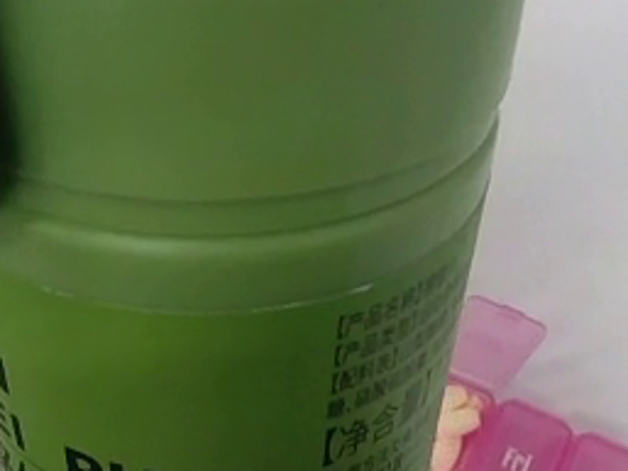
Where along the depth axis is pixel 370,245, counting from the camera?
~2.8 inches.
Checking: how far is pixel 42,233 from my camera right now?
~2.7 inches.
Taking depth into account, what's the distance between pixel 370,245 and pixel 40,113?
~1.0 inches.
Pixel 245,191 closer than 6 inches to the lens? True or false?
True.
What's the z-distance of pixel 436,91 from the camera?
~2.7 inches.
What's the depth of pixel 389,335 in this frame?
~3.1 inches.
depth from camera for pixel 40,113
~2.4 inches.
